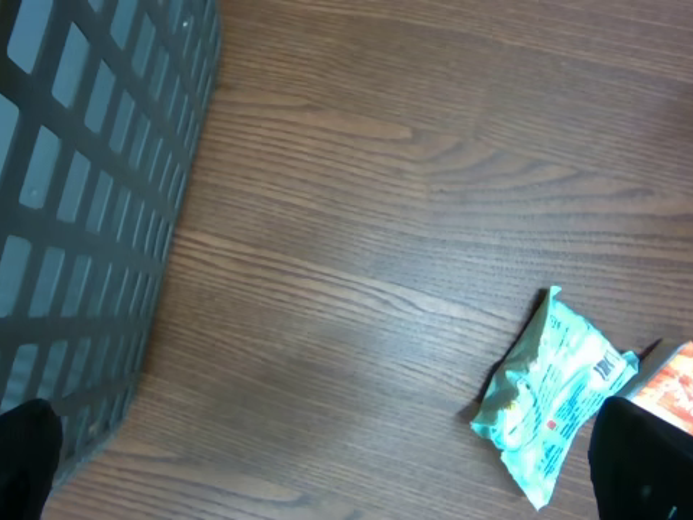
### Which sits closer to the camera, the surface at 195,83 or the surface at 494,96, in this frame?
the surface at 195,83

### Looking at this photo, what's the depth of the surface at 253,328?
13.7 inches

### Distance from the surface at 88,124 to the surface at 397,494?
12.0 inches

### the depth at the surface at 488,74?
14.9 inches

